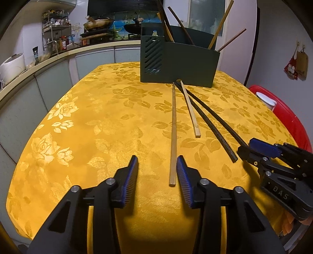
Looking at this photo, would you say the table at 78,121 is nearer to the camera than the holder at 187,64? (yes/no) Yes
What depth would a depth sensor at the camera report for the surface at 165,203? Round it. Reply in plain English. 10 centimetres or so.
ok so the surface at 189,28 and the surface at 69,47, which one is further away from the camera in this shot
Reply in plain English. I think the surface at 69,47.
So how far is the holder at 187,64 from the table at 78,121? Round it. Reply in plain English. It's about 28 centimetres.
Quick one: depth of the surface at 167,151? Round it. Reply in plain English. I'd estimate 14 centimetres.
From where the camera is, is the surface at 129,226 the more distant one compared to the surface at 247,140? (yes/no) No
